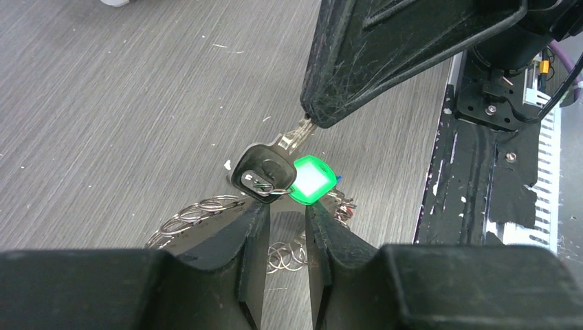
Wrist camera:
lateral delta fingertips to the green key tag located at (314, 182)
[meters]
right: 0.013
